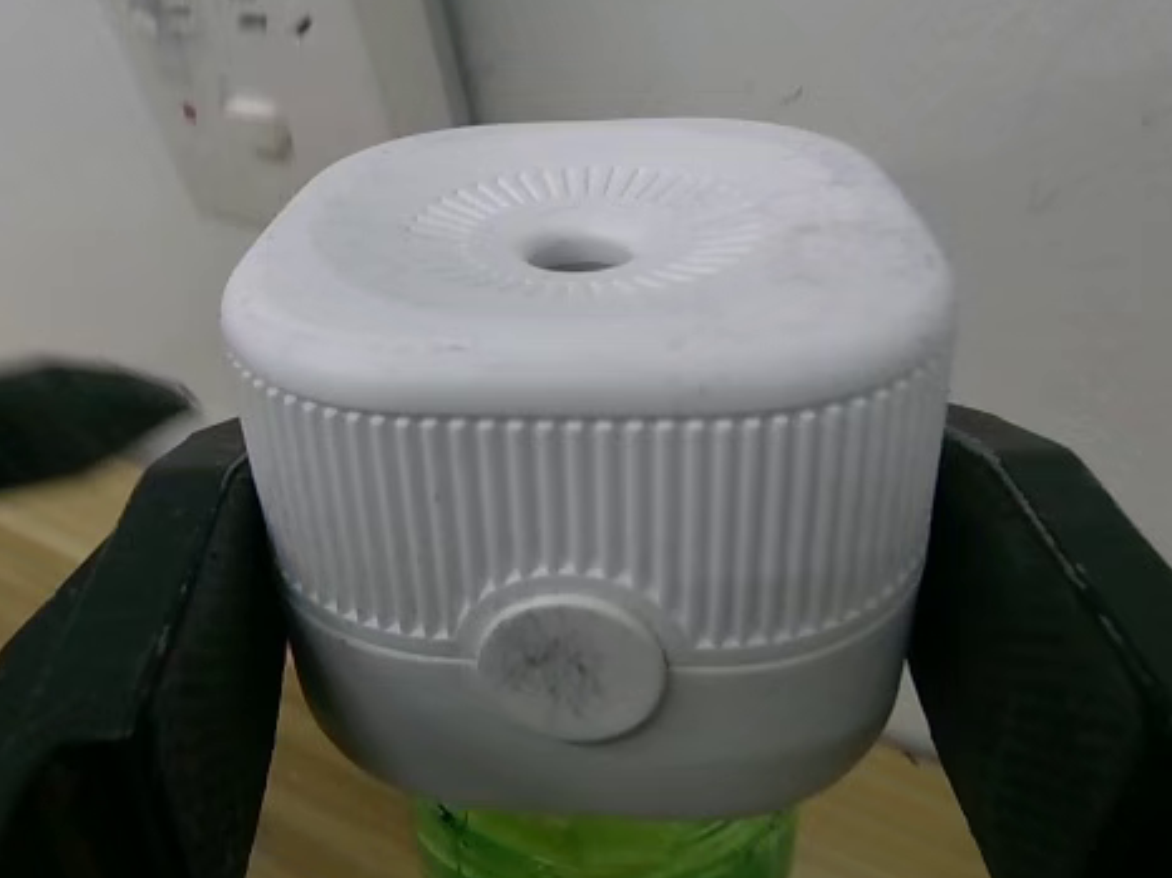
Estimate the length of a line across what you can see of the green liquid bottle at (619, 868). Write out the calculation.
True span ~ 3.6 cm
Endpoints: (425, 865), (792, 872)
Span in pixels = sqrt((792 - 425)**2 + (872 - 865)**2) = 367 px
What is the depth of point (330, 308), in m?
0.069
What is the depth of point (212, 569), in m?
0.070
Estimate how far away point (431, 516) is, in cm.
6.6
